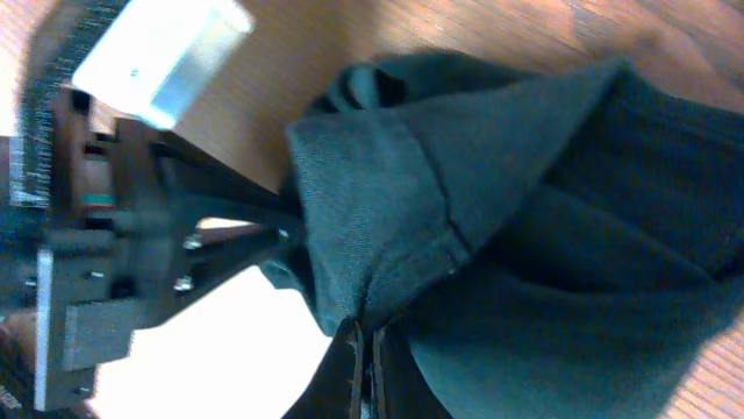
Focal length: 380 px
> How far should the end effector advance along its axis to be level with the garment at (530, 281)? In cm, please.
4.1 cm
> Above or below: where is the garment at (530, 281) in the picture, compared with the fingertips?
Above
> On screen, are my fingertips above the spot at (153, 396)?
Yes
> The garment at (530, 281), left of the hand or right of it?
Right
